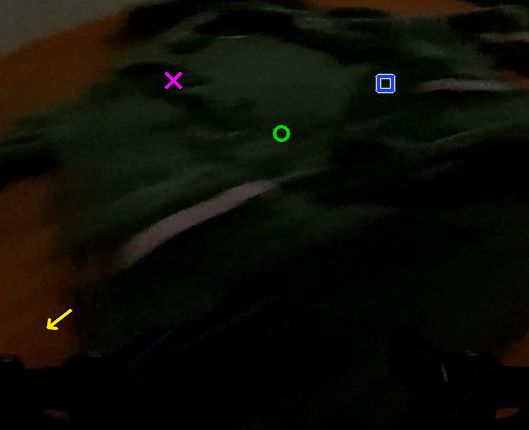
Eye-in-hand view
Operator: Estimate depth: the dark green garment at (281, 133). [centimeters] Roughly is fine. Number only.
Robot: 36
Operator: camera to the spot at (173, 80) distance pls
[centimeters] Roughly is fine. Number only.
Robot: 44
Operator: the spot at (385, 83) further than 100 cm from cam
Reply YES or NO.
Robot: NO
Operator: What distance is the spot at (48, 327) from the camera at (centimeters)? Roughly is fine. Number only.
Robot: 23
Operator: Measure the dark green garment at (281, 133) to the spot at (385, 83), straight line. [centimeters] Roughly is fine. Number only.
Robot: 15
